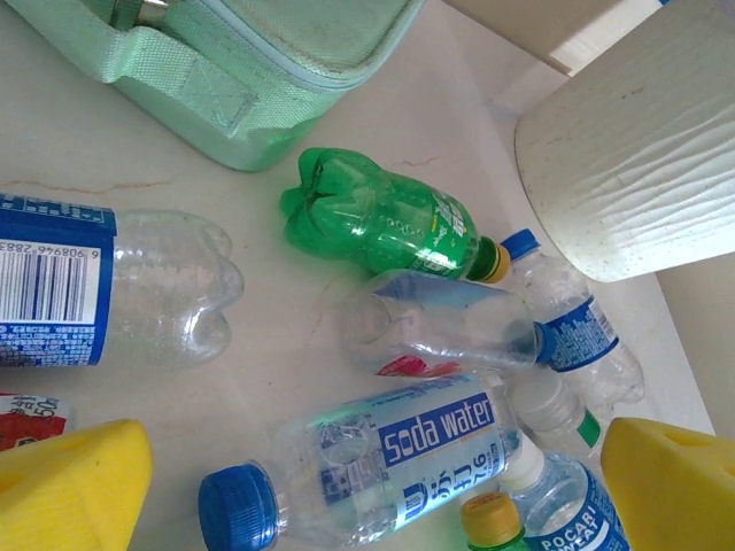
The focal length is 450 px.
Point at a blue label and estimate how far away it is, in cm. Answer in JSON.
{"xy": [57, 246], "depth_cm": 13.5}
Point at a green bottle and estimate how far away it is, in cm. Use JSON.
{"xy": [369, 215], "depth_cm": 23.6}
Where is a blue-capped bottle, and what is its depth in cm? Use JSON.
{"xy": [350, 473], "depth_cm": 17.7}
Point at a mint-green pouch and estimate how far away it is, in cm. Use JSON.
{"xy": [241, 75], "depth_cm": 19.7}
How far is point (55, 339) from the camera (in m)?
0.14
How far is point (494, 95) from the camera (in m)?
0.49
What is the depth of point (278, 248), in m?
0.26
